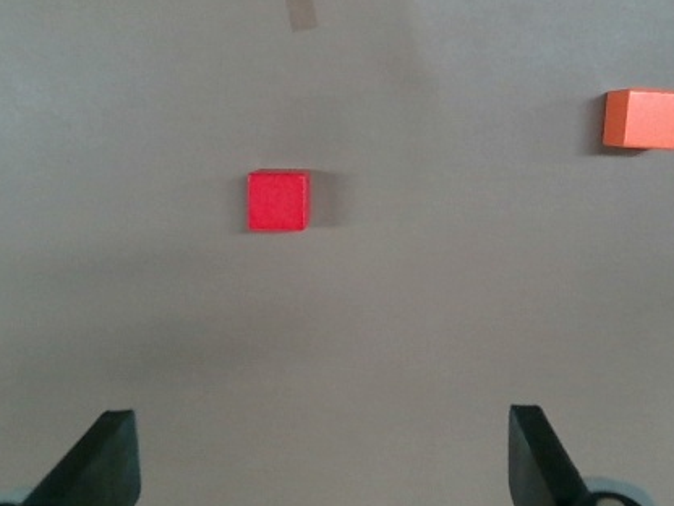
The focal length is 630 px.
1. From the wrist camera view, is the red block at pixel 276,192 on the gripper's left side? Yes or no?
yes
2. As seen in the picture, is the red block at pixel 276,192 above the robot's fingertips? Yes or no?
yes
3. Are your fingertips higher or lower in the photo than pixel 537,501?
higher
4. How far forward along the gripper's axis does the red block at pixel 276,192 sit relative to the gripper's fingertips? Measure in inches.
14.7 in
